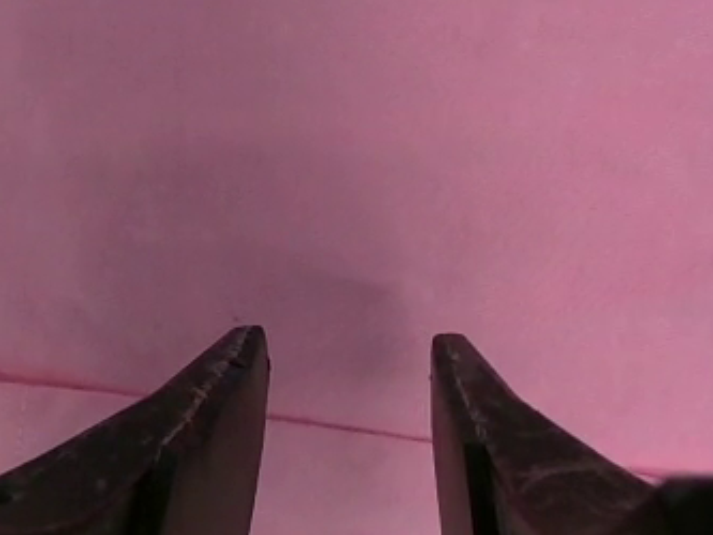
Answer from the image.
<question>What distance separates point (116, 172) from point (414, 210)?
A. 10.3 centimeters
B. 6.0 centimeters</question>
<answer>B. 6.0 centimeters</answer>
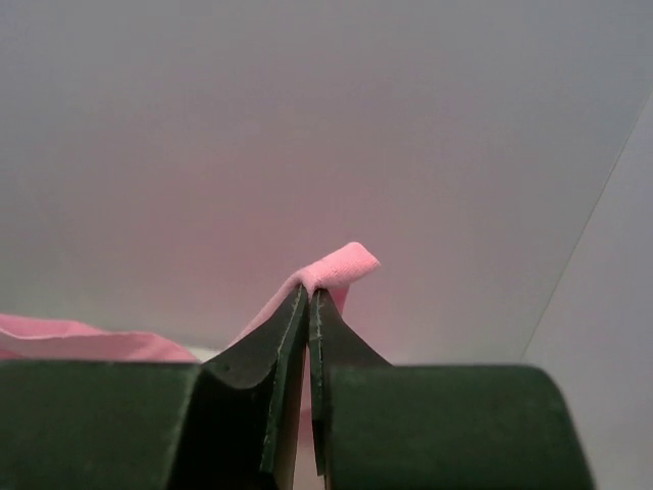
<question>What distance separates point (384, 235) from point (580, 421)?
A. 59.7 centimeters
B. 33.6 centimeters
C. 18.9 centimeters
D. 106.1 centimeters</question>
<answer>B. 33.6 centimeters</answer>
